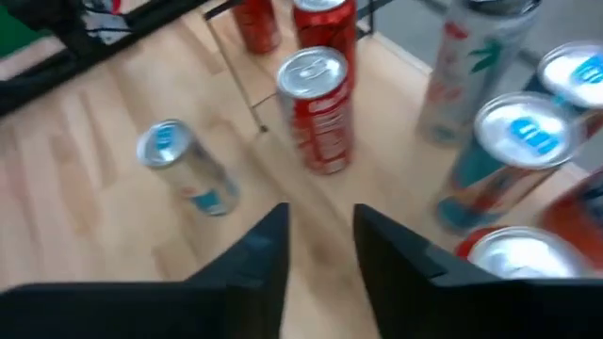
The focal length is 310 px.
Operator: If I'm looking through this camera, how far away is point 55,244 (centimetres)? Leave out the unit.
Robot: 40.4
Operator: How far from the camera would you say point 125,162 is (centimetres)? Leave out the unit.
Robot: 45.1
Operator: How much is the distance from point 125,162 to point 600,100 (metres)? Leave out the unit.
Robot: 0.513
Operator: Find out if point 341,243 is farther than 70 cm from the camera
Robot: No
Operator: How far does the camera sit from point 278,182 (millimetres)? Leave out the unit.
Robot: 390
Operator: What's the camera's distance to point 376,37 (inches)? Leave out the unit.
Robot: 16.6
